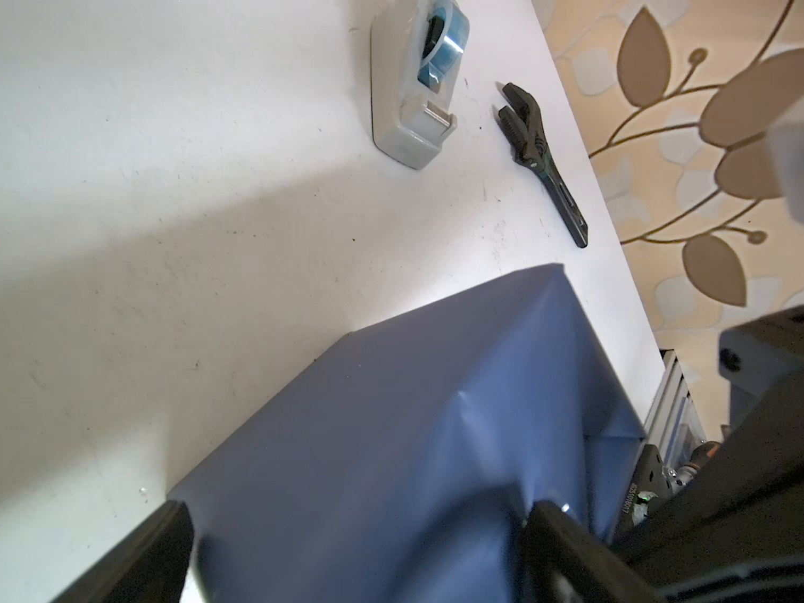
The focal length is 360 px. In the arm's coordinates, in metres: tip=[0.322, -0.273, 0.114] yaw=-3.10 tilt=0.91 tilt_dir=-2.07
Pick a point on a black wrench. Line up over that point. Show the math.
Black wrench: at (541, 160)
Spot straight below the gripper: (356, 525)
Offset right in the image ≈ 0.297 m
Offset up in the image ≈ 0.290 m
Image right, in the arm's axes = (cos(yaw), sin(yaw)) = (cos(-3.10), sin(-3.10)) = (-0.999, -0.042)
Image up, in the arm's axes = (-sin(yaw), cos(yaw)) = (0.042, -0.999)
Move = offset right * image right + offset up * image up = 0.297 * (-0.999, -0.042) + 0.290 * (0.042, -0.999) = (-0.285, -0.302) m
Goal = tip + move = (0.322, -0.273) + (-0.285, -0.302) = (0.037, -0.575) m
Length of the move = sqrt((-0.285)^2 + (-0.302)^2) = 0.415 m
Lined up before moving (within 0.02 m)? 0.415 >= 0.02, so no
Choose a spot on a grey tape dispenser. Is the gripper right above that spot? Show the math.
Grey tape dispenser: at (413, 88)
Spot straight below the gripper: (356, 525)
Offset right in the image ≈ 0.088 m
Offset up in the image ≈ 0.243 m
Image right, in the arm's axes = (cos(yaw), sin(yaw)) = (cos(-3.10), sin(-3.10)) = (-0.999, -0.042)
Image up, in the arm's axes = (-sin(yaw), cos(yaw)) = (0.042, -0.999)
Move = offset right * image right + offset up * image up = 0.088 * (-0.999, -0.042) + 0.243 * (0.042, -0.999) = (-0.078, -0.246) m
Goal = tip + move = (0.322, -0.273) + (-0.078, -0.246) = (0.244, -0.519) m
Length of the move = sqrt((-0.078)^2 + (-0.246)^2) = 0.258 m
Lined up (within 0.02 m)? 0.258 >= 0.02, so no
